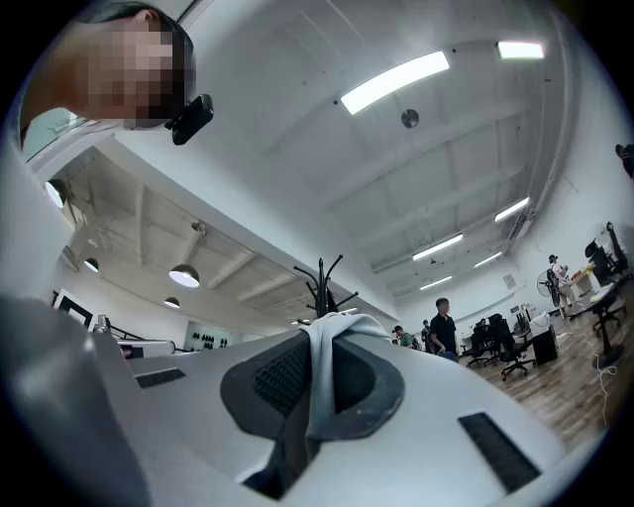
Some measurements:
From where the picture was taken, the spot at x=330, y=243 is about 2.59 m away.
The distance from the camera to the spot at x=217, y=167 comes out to 1.16 m.
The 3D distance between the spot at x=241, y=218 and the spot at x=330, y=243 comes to 1.65 m.
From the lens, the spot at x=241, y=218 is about 1.19 m away.
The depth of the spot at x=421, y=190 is 2.57 m.
